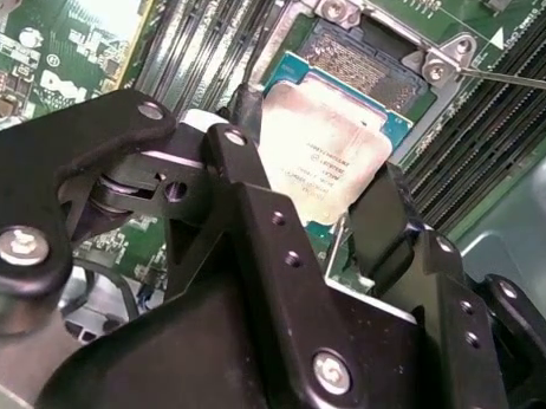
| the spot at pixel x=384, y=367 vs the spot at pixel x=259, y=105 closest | The spot at pixel x=384, y=367 |
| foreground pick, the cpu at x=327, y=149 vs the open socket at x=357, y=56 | The cpu |
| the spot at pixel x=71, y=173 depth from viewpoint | 3.2 inches |
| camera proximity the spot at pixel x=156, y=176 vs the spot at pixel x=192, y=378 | The spot at pixel x=192, y=378 |
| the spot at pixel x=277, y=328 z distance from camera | 2.7 inches |
